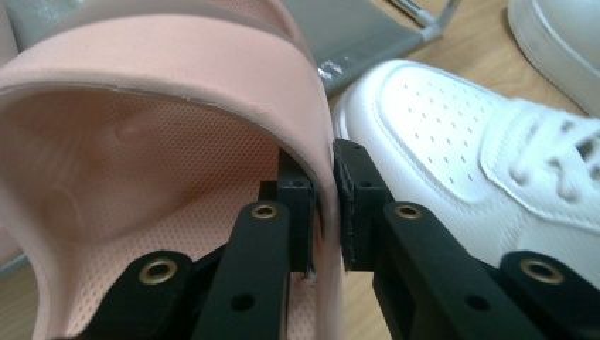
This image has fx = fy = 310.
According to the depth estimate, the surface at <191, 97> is seven centimetres from the camera.
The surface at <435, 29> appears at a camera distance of twenty-seven centimetres.
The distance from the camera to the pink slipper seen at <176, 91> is seven centimetres.
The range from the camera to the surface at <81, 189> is twelve centimetres.
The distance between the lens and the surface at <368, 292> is sixteen centimetres.
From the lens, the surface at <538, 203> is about twelve centimetres away.
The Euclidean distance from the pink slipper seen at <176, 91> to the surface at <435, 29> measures twenty-seven centimetres.
